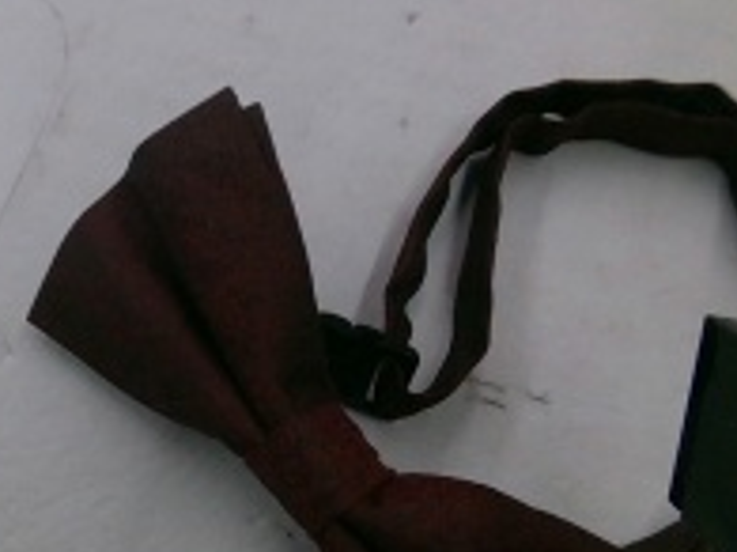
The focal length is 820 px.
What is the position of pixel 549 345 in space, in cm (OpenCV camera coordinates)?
(3.3, 1.3, 16.3)

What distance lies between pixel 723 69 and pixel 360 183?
0.082 m

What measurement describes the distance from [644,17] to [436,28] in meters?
0.045

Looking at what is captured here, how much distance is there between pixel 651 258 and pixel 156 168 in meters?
0.100

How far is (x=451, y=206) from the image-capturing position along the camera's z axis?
0.171 meters

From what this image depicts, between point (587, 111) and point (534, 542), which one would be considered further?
point (587, 111)

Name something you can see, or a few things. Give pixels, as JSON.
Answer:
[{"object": "dark red bow tie", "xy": [289, 451]}]

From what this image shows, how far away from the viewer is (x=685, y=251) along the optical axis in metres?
0.174

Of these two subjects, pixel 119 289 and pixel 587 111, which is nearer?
pixel 119 289

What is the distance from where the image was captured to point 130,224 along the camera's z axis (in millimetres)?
132

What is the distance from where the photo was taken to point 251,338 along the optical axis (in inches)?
4.94

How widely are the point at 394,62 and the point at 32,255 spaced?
8.8 cm

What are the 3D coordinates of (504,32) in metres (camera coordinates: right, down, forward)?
(0.028, -0.053, 0.189)

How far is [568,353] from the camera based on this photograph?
16.3 centimetres

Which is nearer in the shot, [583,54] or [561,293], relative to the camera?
[561,293]

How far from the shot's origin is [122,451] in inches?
5.69

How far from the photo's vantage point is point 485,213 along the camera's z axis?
0.166m

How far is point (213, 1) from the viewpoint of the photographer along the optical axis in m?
0.183
